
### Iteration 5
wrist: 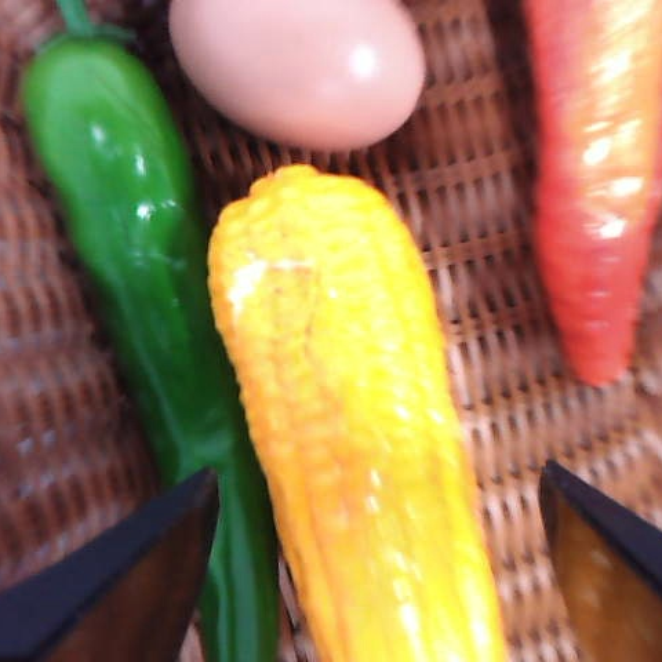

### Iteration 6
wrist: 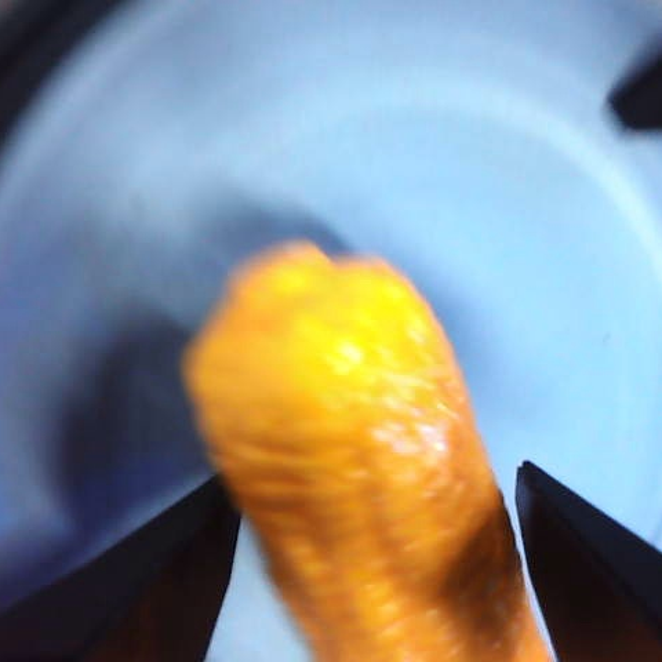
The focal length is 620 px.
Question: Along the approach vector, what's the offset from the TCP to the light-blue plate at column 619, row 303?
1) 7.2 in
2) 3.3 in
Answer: 2

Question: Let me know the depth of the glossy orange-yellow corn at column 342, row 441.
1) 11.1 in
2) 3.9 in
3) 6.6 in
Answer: 2

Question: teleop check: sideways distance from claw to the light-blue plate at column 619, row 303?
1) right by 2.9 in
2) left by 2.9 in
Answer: 1

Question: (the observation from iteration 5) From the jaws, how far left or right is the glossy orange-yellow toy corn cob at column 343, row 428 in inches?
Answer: left by 0.3 in

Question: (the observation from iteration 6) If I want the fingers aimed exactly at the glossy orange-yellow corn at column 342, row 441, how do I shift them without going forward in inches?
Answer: left by 0.3 in, then up by 0.8 in

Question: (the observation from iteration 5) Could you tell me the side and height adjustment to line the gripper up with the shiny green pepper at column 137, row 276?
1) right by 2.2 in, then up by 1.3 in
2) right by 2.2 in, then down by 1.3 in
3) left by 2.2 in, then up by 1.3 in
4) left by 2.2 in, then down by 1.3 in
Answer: 3

